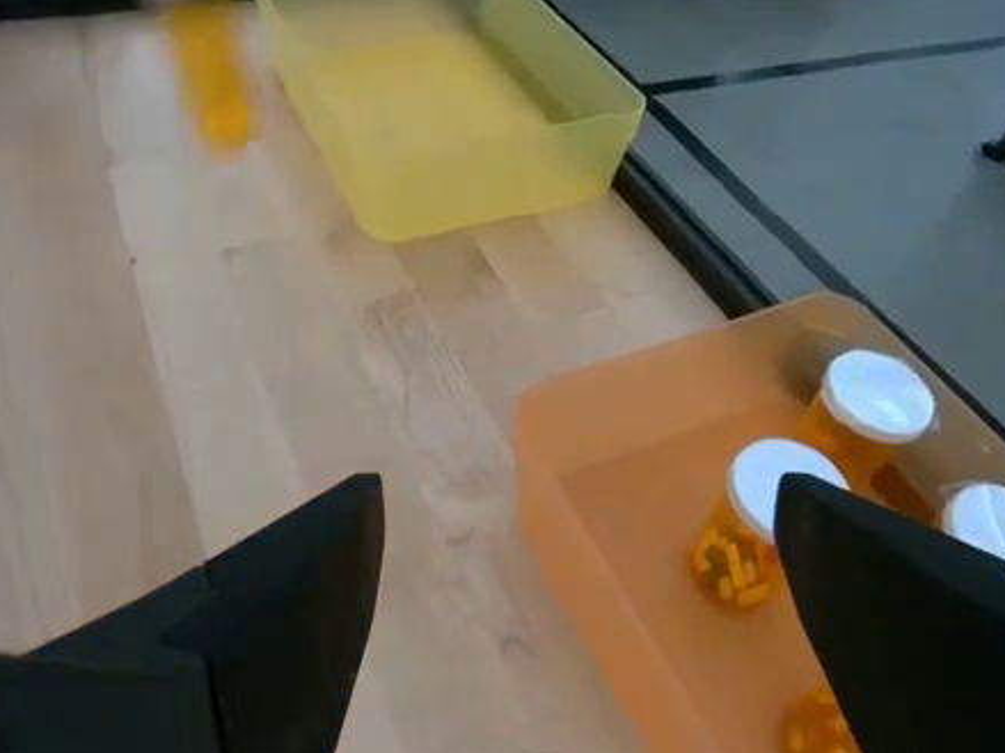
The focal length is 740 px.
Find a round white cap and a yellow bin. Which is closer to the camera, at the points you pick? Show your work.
Round white cap: pixel (877, 394), depth: about 30.5 cm
Yellow bin: pixel (470, 115), depth: about 53.2 cm
Comparison: 30.5 < 53.2
Closer: round white cap
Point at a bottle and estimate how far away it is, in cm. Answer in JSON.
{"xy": [736, 564], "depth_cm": 31.2}
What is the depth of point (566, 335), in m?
0.40
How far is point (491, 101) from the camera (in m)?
0.55
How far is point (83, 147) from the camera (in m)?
0.46
